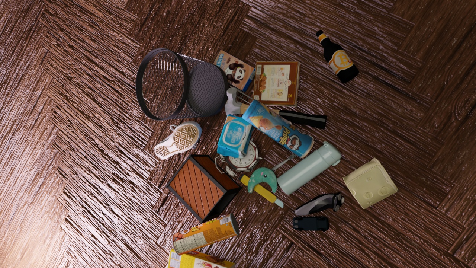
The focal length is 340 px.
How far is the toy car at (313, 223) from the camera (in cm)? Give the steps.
Edge pixels: (292, 224), (328, 224)
Real size parallel to the image plane ≈ 11.3 cm
Apparent size = 328 - 292 = 36 px
Distance from the camera = focal length * real size / apparent size = 340 * 11.3 / 36 = 106.7 cm
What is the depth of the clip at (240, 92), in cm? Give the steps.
Edge pixels: (229, 86), (252, 99)
Real size parallel to the image plane ≈ 9.2 cm
Apparent size = sqrt((252 - 229)^2 + (99 - 86)^2) = 26 px
Distance from the camera = focal length * real size / apparent size = 340 * 9.2 / 26 = 120.3 cm
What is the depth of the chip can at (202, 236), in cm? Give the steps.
Edge pixels: (172, 245), (236, 223)
Real size parallel to the image plane ≈ 22.8 cm
Apparent size = sqrt((236 - 172)^2 + (245 - 223)^2) = 68 px
Distance from the camera = focal length * real size / apparent size = 340 * 22.8 / 68 = 114.0 cm
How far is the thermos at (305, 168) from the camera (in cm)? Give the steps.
Edge pixels: (282, 190), (336, 148)
Real size parallel to the image plane ≈ 21.2 cm
Apparent size = sqrt((336 - 282)^2 + (190 - 148)^2) = 68 px
Distance from the camera = focal length * real size / apparent size = 340 * 21.2 / 68 = 106.0 cm
